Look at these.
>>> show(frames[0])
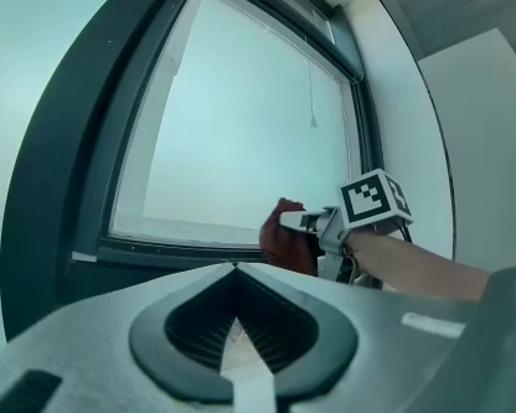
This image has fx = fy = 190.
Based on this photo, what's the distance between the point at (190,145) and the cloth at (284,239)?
My estimate is 25.6 cm.
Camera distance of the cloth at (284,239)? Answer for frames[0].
I'd estimate 32.1 cm.
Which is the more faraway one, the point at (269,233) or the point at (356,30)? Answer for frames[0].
The point at (356,30) is further.
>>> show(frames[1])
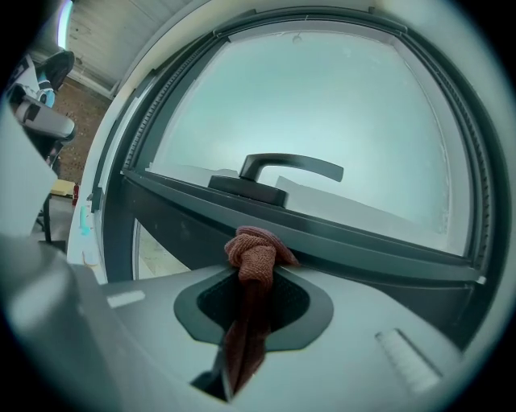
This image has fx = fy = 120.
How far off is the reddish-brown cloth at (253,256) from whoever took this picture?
8.5 cm.
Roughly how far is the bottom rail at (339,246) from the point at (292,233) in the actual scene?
Approximately 3.8 cm.
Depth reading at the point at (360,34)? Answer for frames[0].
Roughly 74.8 cm.
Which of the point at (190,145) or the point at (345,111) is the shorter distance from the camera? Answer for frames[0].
I'd say the point at (190,145).
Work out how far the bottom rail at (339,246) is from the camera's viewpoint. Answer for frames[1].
Roughly 7.9 cm from the viewpoint.
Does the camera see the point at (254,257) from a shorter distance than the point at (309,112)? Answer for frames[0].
yes
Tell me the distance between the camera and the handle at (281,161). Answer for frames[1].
Its depth is about 14.2 cm.
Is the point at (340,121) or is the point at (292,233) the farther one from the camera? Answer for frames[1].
My answer is the point at (340,121).
